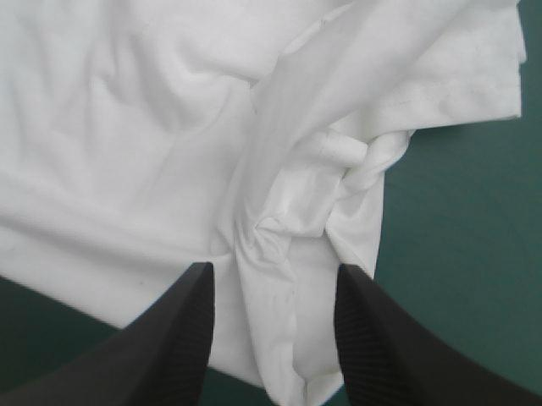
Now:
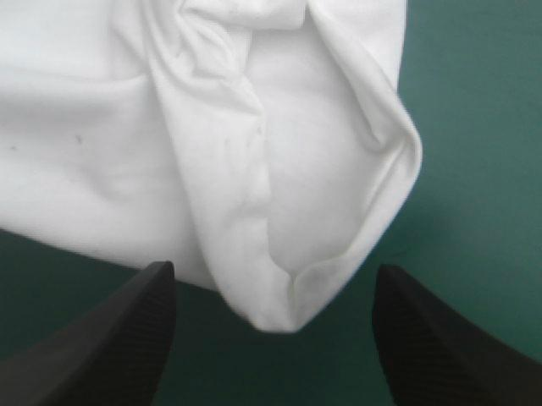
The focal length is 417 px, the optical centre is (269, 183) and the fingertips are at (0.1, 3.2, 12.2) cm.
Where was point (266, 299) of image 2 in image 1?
[290, 394]
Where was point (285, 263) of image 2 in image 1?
[302, 373]
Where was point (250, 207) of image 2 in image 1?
[284, 337]
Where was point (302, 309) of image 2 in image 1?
[312, 403]
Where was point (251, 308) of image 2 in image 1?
[282, 398]
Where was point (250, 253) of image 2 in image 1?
[283, 365]
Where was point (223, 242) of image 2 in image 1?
[268, 358]
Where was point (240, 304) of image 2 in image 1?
[276, 396]
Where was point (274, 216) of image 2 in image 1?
[295, 340]
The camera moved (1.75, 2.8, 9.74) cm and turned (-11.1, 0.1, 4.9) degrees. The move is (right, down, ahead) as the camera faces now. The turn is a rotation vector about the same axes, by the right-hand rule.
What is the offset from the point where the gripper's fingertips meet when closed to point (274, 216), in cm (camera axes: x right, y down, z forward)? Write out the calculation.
Match in image 1: (295, 340)
Lens distortion: small
Without the rotation = (295, 340) rotated by (11.1, -0.1, -4.9) degrees = (302, 251)
Shift in y = 251 - 216 = 35 px
Pixels from centre = 251 - 183 = 68 px
Depth = (focal length · move down - pixels from centre · move ahead) / shift = (417 · 2.8 - 68 · 9.74) / 35 = (1167.6 - 662.32) / 35 = 505.28 / 35 = 14.4 cm
Right of the camera = (x - centre x) · depth / focal length = (274 - 269) · 14.4 / 417 = 0.2 cm
Down from the camera = (y - centre y) · depth / focal length = (216 - 183) · 14.4 / 417 = 1.1 cm
From the fingertips = (right, down, depth) - fingertips = (0.2, 1.1, 14.4) - (0.1, 3.2, 12.2) = (0.1, -2.1, 2.2) cm
If I closed now, would that point be between the fingertips? no
